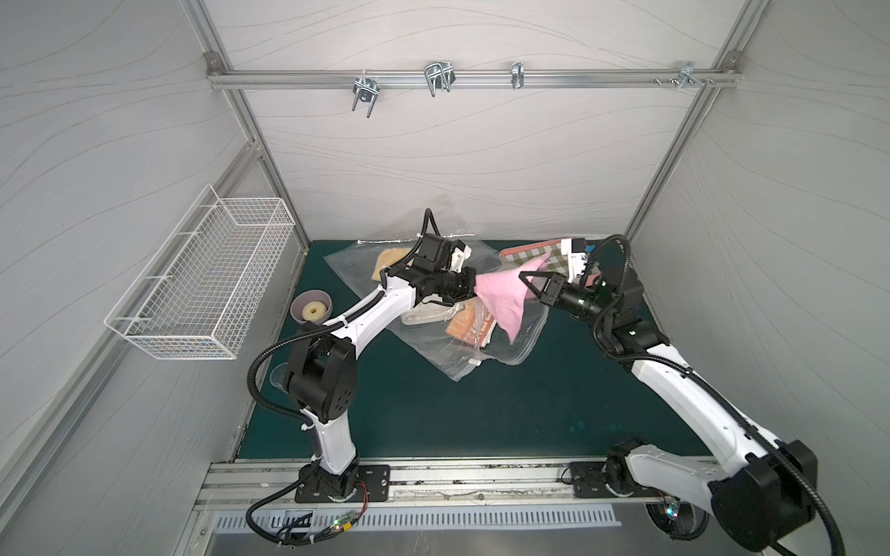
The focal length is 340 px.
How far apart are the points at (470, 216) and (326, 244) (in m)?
0.526
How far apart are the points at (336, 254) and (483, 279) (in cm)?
64.2
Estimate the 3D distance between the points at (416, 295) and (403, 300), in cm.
4.0
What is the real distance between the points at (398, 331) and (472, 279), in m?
0.366
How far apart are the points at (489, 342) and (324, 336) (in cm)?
56.0
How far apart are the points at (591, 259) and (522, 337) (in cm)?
36.5
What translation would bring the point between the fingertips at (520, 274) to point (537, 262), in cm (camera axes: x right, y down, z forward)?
3.5, -2.4, -0.7
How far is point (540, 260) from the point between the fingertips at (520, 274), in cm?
5.0
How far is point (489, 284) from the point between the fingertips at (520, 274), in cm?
7.3
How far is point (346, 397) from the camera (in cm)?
50.6
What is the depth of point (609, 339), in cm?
57.6
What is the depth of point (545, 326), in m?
0.912
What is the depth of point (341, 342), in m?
0.492
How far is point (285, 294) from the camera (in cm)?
115.3
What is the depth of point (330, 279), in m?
1.124
